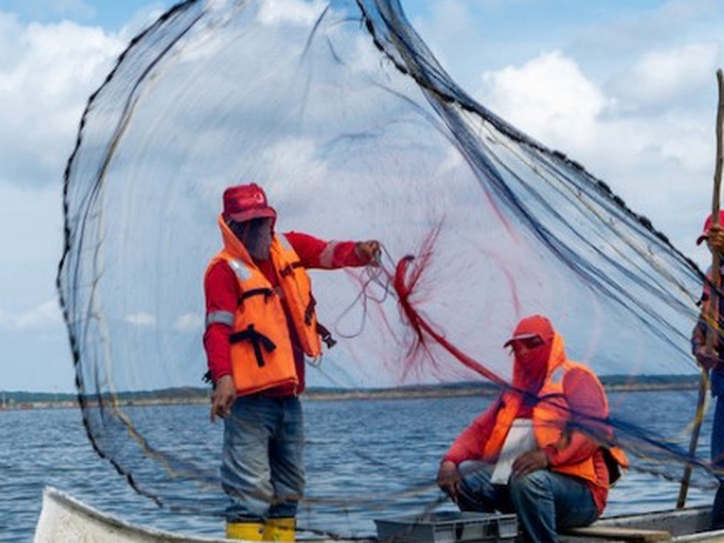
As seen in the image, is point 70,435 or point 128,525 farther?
point 70,435

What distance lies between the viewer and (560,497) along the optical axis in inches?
422

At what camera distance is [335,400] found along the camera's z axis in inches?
403

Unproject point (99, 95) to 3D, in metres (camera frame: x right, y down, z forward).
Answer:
(-1.47, -0.98, 9.29)

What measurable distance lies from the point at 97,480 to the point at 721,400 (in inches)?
645

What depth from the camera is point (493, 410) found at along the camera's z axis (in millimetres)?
10325

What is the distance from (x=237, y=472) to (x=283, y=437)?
1.14ft

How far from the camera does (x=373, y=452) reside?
10.5 metres

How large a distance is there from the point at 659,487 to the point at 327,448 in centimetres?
934

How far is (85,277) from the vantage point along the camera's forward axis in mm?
9449

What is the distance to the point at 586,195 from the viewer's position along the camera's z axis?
32.1ft

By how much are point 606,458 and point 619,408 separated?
1.91 ft

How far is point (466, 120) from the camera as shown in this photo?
375 inches

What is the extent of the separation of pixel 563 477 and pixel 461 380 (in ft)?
3.28

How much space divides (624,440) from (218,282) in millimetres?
2778

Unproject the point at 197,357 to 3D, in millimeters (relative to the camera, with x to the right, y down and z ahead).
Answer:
(-979, 508, 9869)

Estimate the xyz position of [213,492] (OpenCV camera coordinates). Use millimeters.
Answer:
(-905, 1346, 10159)

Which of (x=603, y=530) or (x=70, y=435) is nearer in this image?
(x=603, y=530)

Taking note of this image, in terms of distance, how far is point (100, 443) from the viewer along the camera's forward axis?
9.88m

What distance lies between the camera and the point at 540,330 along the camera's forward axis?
9.92m
